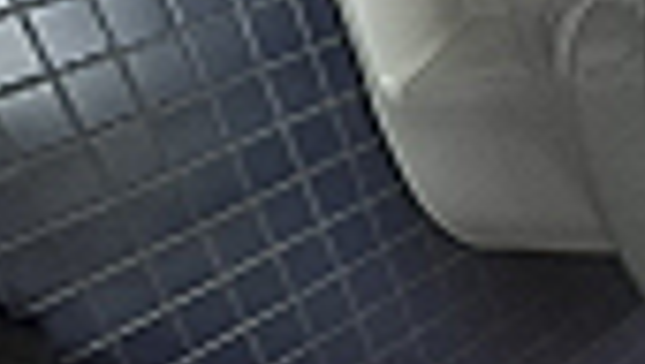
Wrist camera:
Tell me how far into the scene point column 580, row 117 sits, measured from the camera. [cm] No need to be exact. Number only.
36
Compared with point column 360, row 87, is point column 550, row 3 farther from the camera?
no
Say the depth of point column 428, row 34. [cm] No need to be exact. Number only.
65
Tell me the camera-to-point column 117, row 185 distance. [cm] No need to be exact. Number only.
57
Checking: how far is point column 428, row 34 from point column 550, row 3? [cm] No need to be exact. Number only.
26
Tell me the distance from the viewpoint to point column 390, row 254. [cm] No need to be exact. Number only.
67
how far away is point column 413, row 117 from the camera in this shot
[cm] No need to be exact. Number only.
62
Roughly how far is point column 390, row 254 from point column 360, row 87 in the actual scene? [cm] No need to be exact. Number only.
17
